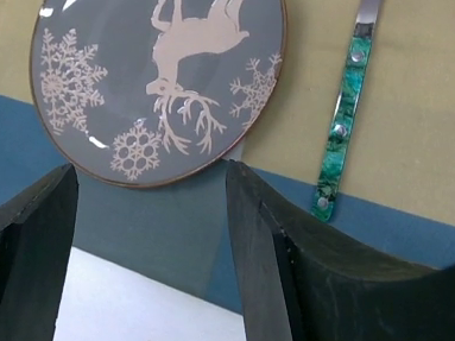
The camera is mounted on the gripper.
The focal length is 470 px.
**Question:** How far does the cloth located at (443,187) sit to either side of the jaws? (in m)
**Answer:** It's 0.161 m right.

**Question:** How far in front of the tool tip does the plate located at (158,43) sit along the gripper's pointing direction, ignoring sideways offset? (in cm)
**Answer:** About 18.8 cm along the axis.

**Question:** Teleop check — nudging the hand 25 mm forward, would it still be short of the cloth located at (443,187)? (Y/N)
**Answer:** Y

